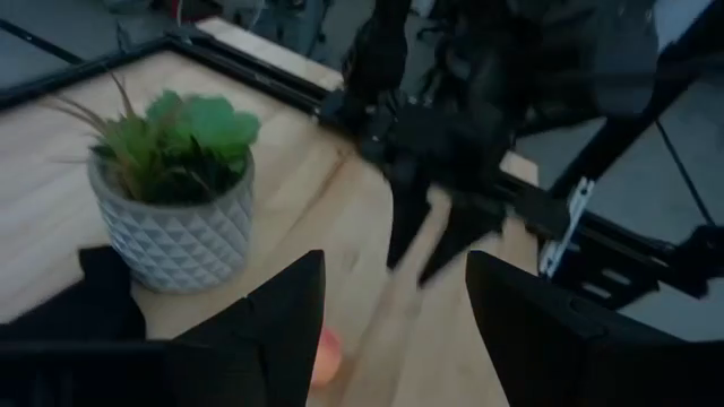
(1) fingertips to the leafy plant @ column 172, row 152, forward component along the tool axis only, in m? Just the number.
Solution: 0.182
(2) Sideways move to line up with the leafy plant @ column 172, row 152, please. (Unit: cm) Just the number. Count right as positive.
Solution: -15.9
